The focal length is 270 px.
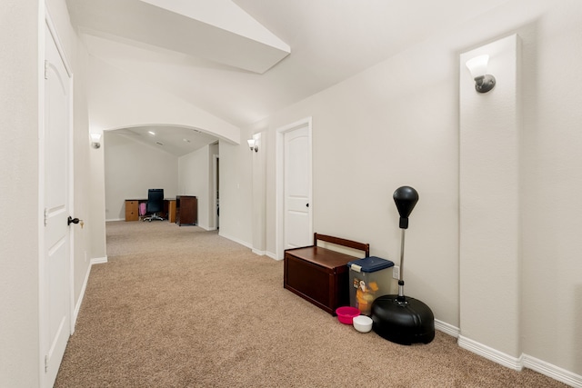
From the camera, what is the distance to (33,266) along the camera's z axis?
1206 millimetres

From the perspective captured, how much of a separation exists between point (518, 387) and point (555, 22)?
2178 millimetres

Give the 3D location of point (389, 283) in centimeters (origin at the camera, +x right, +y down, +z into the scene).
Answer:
(93, 85, 257)

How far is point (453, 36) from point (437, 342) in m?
2.34

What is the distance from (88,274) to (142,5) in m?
3.33

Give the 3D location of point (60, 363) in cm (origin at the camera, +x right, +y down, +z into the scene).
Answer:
(-152, 111, 180)

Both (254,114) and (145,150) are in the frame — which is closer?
(254,114)

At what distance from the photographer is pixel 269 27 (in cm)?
283

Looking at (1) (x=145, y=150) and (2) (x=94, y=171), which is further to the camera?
(1) (x=145, y=150)

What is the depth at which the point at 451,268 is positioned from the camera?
2.14m

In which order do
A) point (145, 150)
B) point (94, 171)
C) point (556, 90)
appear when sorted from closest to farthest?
point (556, 90) → point (94, 171) → point (145, 150)

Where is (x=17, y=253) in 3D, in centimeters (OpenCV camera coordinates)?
(-103, 23, 103)

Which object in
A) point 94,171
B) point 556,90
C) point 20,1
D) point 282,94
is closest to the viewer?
point 20,1

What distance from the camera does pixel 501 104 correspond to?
1778mm

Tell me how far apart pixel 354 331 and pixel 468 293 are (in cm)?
90

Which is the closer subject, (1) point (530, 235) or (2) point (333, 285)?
(1) point (530, 235)

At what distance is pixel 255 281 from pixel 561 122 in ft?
10.3

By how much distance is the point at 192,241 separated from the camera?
6.15 m

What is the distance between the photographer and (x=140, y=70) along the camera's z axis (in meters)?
4.48

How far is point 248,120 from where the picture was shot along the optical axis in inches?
200

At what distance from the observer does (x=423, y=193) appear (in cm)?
233

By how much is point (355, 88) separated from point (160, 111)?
3.77 m

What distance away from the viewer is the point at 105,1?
2426 mm
